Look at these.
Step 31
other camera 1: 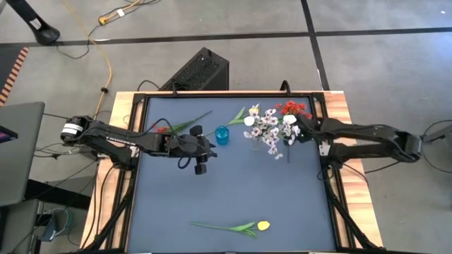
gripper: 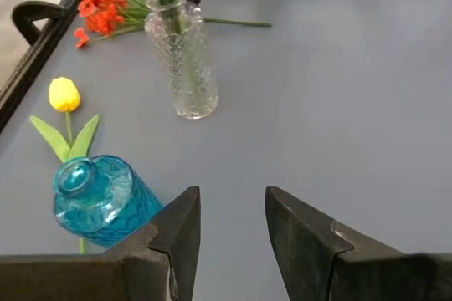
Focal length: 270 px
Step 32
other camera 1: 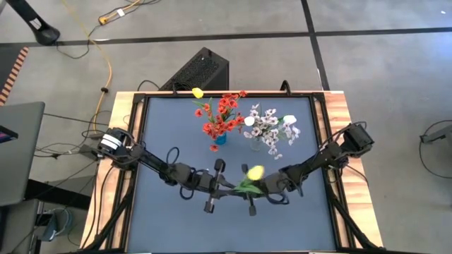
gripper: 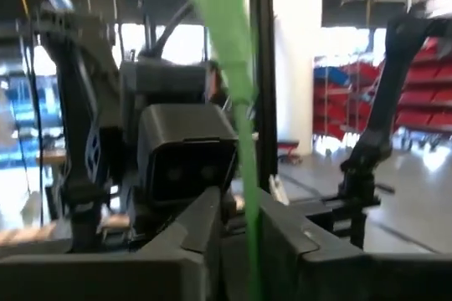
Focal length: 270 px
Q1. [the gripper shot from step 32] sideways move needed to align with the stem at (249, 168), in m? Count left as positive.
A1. -0.004

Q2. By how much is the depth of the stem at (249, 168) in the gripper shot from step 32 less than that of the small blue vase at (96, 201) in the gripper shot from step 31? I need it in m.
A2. 0.092

